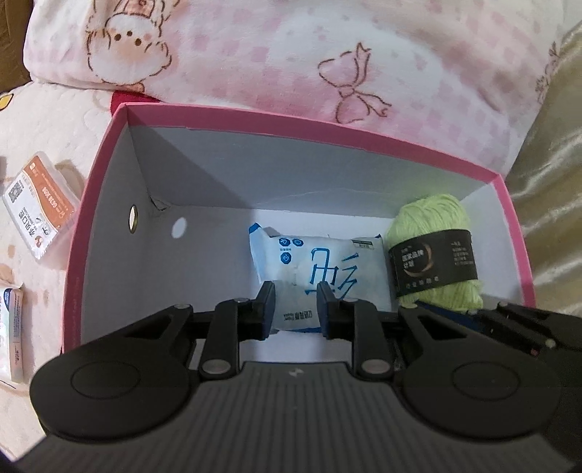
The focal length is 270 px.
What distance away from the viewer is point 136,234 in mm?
158

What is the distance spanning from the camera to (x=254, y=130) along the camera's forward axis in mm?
135

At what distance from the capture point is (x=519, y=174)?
444 mm

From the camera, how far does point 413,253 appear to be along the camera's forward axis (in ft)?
0.640

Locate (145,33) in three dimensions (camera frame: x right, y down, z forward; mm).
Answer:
(-131, -168, 168)

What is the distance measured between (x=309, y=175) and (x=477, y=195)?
0.164 metres

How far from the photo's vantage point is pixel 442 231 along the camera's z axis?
0.614ft

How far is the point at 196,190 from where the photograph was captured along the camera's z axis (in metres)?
0.185

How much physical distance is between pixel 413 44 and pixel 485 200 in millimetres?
152

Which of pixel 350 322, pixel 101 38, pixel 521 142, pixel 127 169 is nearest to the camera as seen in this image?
pixel 350 322

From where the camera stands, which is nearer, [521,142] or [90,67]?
[90,67]

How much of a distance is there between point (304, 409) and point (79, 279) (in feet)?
0.300

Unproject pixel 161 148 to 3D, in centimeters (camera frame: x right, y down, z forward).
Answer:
(-7.5, -4.3, 13.7)

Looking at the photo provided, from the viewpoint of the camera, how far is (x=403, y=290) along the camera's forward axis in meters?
0.198

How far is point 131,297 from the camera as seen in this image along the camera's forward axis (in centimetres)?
14.4

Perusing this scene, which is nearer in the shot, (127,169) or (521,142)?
(127,169)

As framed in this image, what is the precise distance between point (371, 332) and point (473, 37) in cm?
25.5

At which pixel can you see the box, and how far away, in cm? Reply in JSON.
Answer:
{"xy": [109, 153], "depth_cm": 10.0}
